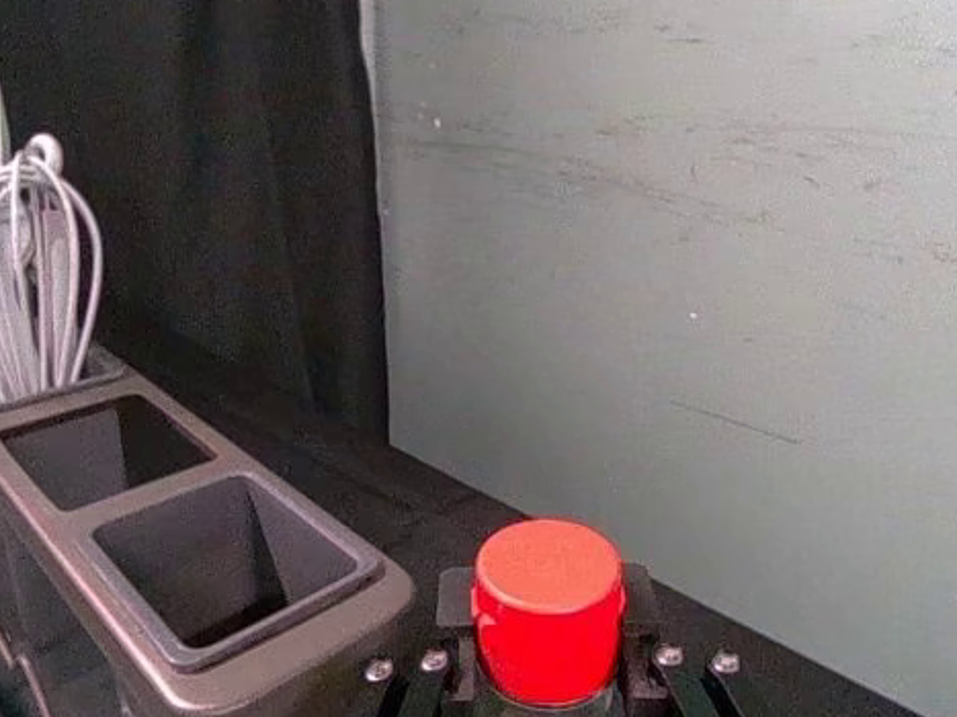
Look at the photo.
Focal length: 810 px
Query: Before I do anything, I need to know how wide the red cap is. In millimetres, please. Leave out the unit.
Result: 25
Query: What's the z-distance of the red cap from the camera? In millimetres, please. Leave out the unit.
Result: 140
